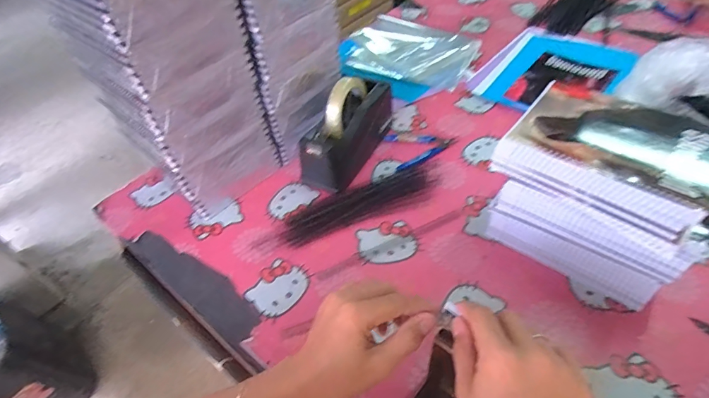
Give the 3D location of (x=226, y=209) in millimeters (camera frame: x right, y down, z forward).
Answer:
(-208, 18, 660)

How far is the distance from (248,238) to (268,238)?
3.2 cm

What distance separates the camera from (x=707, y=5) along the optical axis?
918mm

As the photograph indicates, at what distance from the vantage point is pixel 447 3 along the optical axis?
1.12 metres

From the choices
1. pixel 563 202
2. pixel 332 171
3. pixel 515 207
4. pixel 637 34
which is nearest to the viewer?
pixel 563 202

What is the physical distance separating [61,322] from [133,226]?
1235mm

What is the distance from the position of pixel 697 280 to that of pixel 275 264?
0.55 meters

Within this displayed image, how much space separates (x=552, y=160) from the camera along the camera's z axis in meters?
0.45

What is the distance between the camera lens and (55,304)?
4.895 feet

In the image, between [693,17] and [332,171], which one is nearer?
[332,171]

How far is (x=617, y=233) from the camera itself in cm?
44.5

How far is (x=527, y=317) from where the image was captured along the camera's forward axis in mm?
498

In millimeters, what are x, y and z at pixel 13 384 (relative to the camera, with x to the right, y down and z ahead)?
(-961, 523, 1144)

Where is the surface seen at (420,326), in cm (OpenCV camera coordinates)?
(5.5, 10.7, 34.0)

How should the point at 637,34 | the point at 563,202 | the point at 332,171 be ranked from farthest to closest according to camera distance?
the point at 637,34, the point at 332,171, the point at 563,202

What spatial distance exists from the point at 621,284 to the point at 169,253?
0.61 m

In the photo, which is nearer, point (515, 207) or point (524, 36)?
point (515, 207)

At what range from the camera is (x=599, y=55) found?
33.99 inches

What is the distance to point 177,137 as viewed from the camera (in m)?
0.53

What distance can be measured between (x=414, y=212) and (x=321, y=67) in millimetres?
282

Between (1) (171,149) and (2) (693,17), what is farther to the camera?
(2) (693,17)

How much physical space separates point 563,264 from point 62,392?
1483mm

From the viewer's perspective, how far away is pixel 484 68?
0.87 meters
